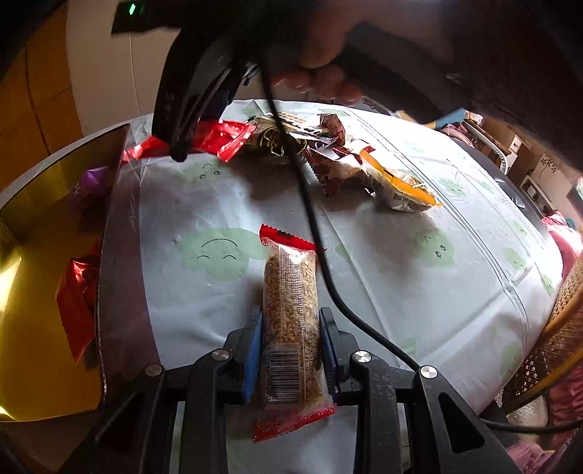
the orange-and-white packet at (400, 186) distance to camera (m) ... 0.162
the gold tin at (120, 255) distance to camera (m) ... 0.092
camera-to-spot at pixel (359, 265) distance (m) ... 0.150
Euclidean distance the orange-and-white packet at (400, 186) to the grain bar at (289, 284) (m) ... 0.126
depth to the grain bar at (289, 284) (m) ... 0.111
closer to camera (the spot at pixel (360, 325) vs the spot at pixel (238, 129)) ... spot at pixel (360, 325)
